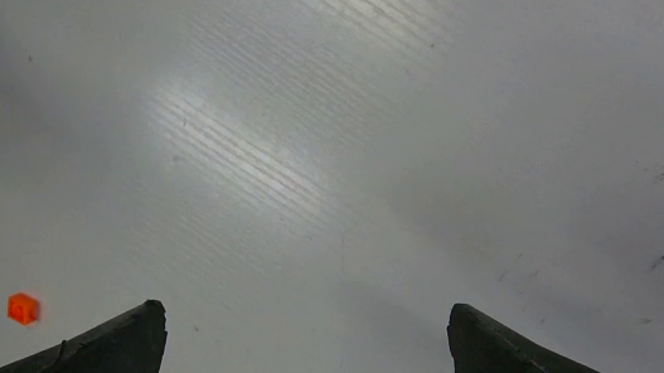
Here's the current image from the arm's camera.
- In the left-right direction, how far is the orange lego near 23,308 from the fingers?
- 0.198 m left
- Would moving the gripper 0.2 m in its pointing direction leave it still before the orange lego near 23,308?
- no
